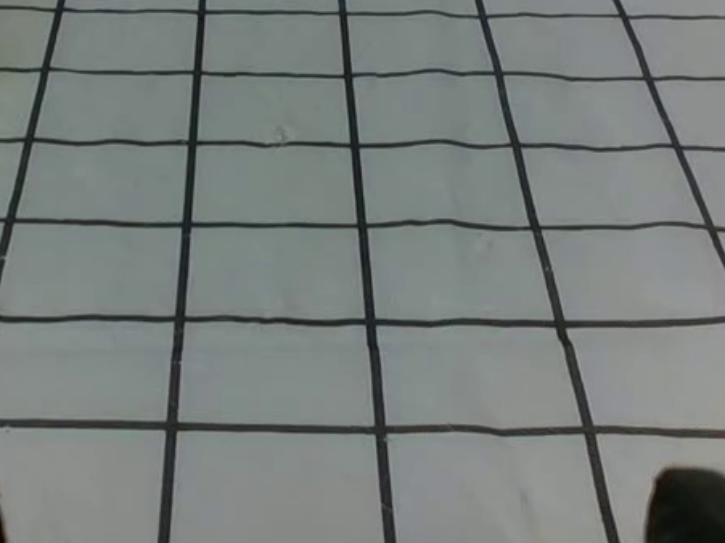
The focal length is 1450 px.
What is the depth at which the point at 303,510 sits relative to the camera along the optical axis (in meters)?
0.31

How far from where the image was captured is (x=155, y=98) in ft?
1.43

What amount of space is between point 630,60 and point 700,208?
0.08 metres

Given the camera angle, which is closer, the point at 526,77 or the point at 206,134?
the point at 206,134

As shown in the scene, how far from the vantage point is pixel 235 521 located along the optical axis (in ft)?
1.00

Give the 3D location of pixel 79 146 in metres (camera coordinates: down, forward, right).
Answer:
(-0.036, 0.414, -0.081)

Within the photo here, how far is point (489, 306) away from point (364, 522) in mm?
78

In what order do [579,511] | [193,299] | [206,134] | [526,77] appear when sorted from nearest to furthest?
[579,511], [193,299], [206,134], [526,77]

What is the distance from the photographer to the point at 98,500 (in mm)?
308

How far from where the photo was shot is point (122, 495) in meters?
0.31

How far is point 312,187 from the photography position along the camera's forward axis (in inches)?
15.83

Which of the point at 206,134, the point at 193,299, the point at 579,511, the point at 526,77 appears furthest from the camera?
the point at 526,77

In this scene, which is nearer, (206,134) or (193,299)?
(193,299)

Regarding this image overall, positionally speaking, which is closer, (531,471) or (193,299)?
(531,471)

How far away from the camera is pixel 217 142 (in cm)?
41.8

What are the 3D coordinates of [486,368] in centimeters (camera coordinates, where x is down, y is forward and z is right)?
(2.3, 34.7, 2.9)

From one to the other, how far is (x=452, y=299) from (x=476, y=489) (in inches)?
2.48

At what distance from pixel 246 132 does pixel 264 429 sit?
12.2cm

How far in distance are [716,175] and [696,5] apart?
0.10m

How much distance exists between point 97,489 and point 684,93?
23.0 cm

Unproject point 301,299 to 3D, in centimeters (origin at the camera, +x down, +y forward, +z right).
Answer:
(0.7, 36.4, -1.5)

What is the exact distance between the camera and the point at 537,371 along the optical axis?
347mm

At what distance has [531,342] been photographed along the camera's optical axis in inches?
13.99
